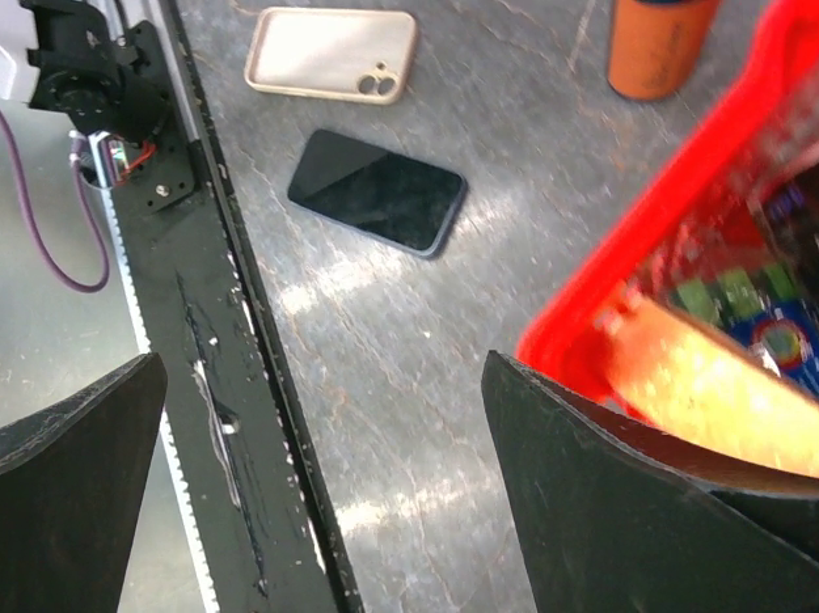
camera range to the red basket seen at <809, 88> (inches):
7.1
the phone seen at <380, 193> width (real) (inches):
2.7
